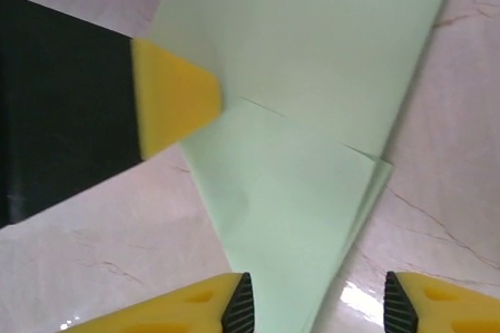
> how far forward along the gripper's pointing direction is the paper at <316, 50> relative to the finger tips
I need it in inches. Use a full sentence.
The paper at <316, 50> lies ahead of the gripper tips, along the gripper axis, by 3.8 inches.
